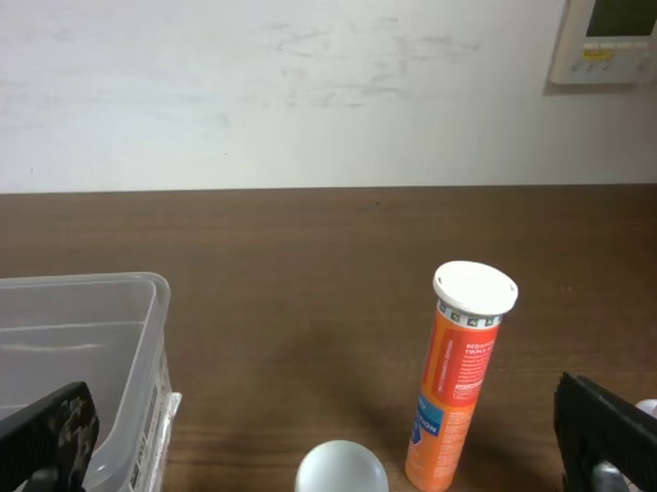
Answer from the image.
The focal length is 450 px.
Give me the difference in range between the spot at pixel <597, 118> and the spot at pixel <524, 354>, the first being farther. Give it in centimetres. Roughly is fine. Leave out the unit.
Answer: 25
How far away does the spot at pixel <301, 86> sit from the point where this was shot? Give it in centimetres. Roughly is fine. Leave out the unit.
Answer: 56
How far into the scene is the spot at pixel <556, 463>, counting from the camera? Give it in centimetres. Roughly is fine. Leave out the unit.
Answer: 9
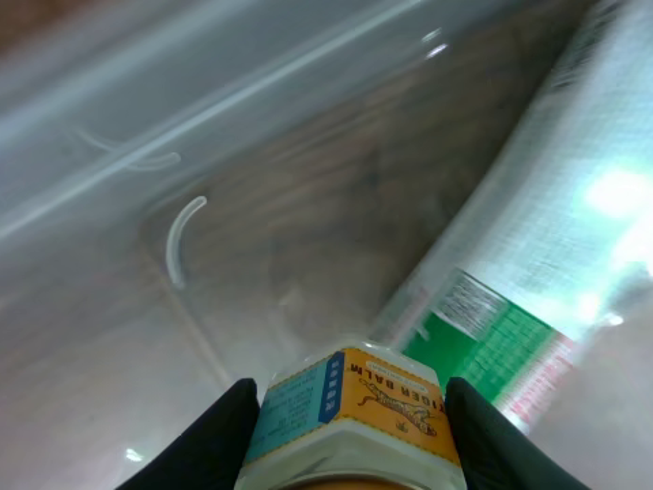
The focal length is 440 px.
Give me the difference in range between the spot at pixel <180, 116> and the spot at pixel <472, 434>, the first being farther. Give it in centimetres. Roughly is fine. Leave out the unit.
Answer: 7
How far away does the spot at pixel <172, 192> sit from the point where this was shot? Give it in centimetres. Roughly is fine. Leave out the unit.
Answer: 15
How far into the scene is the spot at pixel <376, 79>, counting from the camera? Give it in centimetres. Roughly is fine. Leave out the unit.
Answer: 14
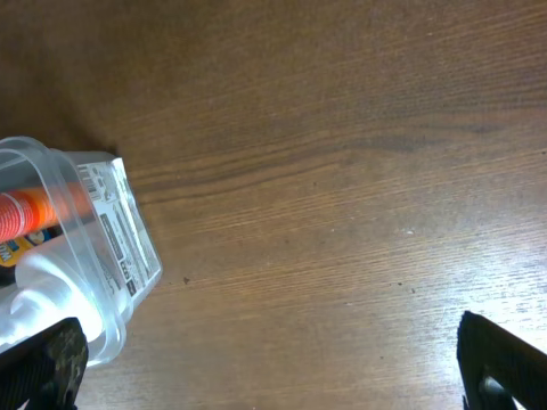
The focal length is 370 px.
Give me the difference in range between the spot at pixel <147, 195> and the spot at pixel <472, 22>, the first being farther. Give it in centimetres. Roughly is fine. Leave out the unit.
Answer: 4
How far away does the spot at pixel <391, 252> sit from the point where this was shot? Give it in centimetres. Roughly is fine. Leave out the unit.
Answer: 28
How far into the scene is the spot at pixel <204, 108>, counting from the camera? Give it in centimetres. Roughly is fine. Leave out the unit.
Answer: 27
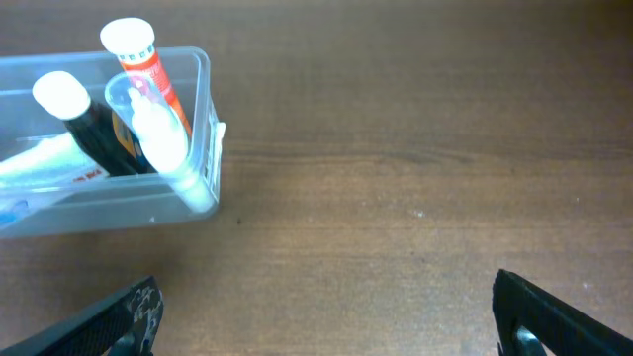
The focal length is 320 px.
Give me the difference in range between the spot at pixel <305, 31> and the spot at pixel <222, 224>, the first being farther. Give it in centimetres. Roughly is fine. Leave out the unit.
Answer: 14
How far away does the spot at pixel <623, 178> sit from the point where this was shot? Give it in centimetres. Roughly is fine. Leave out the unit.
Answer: 34
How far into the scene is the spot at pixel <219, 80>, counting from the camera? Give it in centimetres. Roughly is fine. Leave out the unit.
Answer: 40
